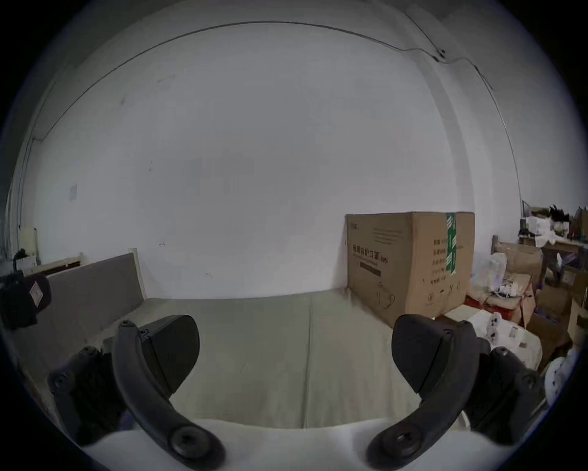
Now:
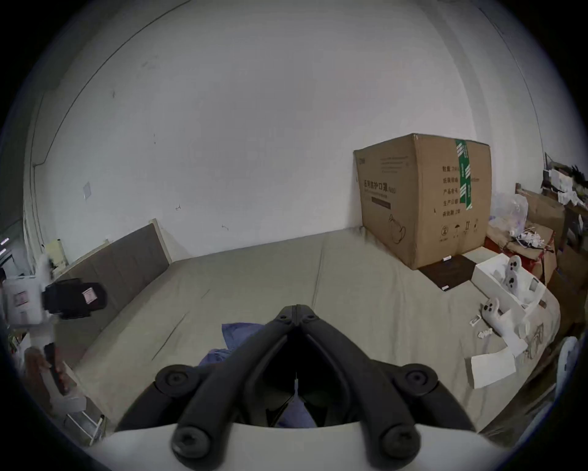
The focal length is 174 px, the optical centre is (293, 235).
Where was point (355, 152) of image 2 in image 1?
[347, 216]
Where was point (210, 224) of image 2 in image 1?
[194, 269]
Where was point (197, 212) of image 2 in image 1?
[182, 253]
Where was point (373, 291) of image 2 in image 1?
[365, 356]
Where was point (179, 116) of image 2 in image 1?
[181, 147]
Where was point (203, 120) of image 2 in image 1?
[204, 159]
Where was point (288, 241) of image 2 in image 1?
[273, 298]
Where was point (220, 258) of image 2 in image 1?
[200, 306]
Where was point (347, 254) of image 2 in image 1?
[335, 317]
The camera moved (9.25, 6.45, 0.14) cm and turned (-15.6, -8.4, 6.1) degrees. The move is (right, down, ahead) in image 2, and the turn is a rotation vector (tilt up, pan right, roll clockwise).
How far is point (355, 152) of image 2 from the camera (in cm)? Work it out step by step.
Same point in image 1: (347, 216)
Lens distortion: too large to triangulate
Depth by eye ≈ 96.6 cm
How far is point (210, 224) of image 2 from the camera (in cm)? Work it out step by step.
Same point in image 1: (194, 269)
Lens distortion: too large to triangulate
Depth by eye ≈ 112.1 cm
